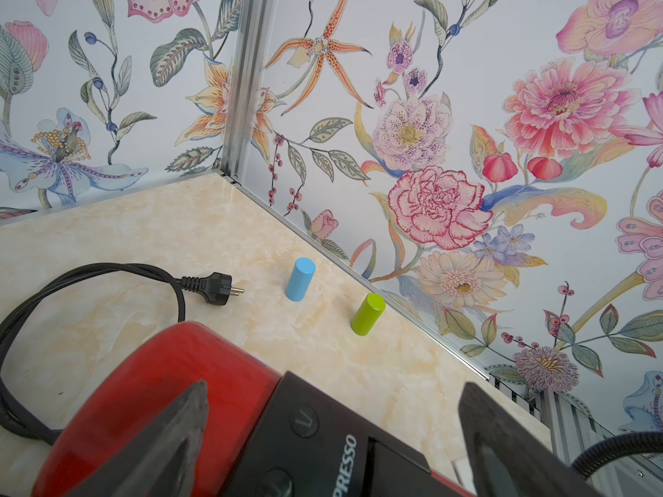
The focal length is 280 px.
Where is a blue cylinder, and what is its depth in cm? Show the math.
Pixel: (303, 270)
Opposite edges: (293, 300), (308, 259)
Span in the image = √((308 - 293)² + (300 - 259)²) = 44 px
Actual span ≈ 6.3 cm
Depth = focal length · actual span / span in the image = 280 · 6.3 / 44 = 40.1 cm
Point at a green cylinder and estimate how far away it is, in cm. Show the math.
Pixel: (373, 306)
Opposite edges: (354, 332), (380, 295)
Span in the image = √((380 - 354)² + (332 - 295)²) = 45 px
Actual span ≈ 6.4 cm
Depth = focal length · actual span / span in the image = 280 · 6.4 / 45 = 39.8 cm
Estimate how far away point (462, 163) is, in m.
0.420
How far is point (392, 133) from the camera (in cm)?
45.3
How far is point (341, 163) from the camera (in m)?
0.515
